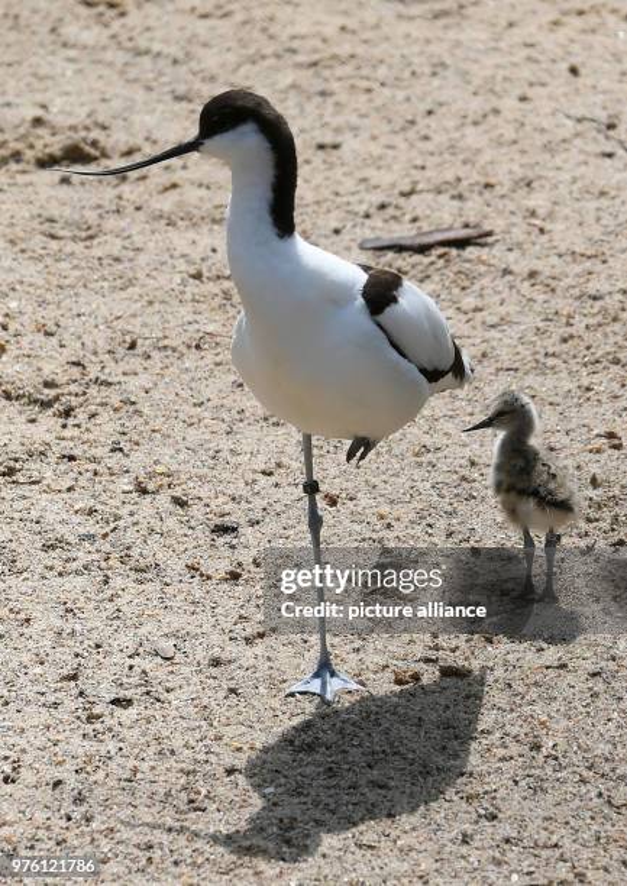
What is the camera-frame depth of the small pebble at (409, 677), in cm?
952.3
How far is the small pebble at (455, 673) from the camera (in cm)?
953.9
